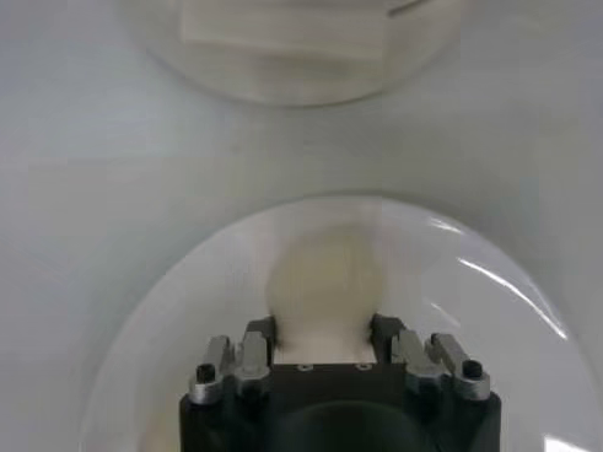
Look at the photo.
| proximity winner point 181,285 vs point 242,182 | point 181,285 |
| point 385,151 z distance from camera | 289 mm |
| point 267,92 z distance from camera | 281 mm |
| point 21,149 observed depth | 277 mm |
